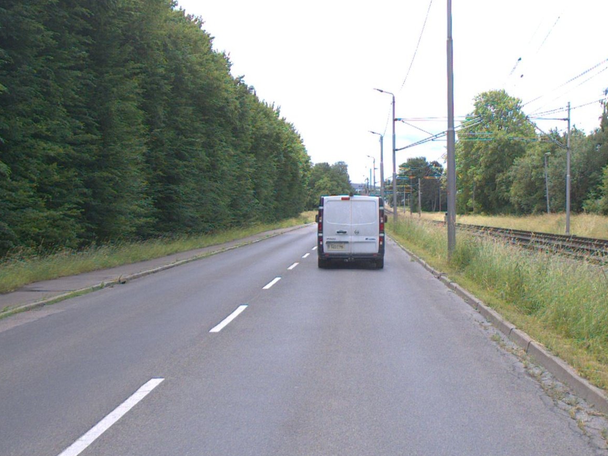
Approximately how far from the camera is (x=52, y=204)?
27071 mm

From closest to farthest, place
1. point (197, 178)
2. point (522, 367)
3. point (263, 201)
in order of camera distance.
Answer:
point (522, 367)
point (197, 178)
point (263, 201)

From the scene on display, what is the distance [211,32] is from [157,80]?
8.31 metres

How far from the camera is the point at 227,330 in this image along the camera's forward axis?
34.9 feet

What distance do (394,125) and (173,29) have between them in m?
23.1

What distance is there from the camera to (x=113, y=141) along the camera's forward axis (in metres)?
30.9

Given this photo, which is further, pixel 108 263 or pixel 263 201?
pixel 263 201

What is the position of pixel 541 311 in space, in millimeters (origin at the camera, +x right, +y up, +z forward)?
(3458, -1160, 12056)

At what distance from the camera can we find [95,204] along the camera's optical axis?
3048cm

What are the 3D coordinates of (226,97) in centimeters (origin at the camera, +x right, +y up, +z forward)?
(-498, 808, 5516)

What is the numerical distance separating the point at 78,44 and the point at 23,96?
353 cm

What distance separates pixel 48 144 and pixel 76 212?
2.64m

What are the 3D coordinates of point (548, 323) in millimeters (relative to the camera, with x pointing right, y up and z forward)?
(3249, -1214, 10983)

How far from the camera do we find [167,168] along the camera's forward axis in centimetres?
4057

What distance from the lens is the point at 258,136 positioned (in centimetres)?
7673

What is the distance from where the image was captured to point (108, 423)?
6.11 meters

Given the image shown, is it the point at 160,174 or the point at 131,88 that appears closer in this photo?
the point at 131,88

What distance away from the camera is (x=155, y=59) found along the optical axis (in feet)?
121

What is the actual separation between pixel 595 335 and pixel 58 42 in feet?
67.3

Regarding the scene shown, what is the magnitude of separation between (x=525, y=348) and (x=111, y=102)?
24.8 metres

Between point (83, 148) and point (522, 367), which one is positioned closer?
point (522, 367)

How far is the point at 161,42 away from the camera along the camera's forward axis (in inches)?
1406

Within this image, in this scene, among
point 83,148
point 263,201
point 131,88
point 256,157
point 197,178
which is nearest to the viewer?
point 83,148
